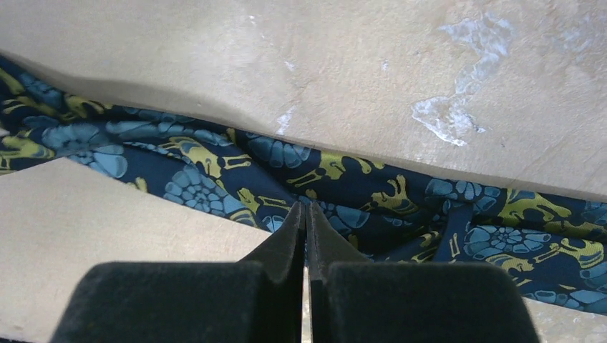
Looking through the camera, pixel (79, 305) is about 3.1 cm away.
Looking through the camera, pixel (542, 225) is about 16.7 cm away.
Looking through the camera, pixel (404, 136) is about 16.0 cm away.
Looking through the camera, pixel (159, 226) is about 20.6 cm away.
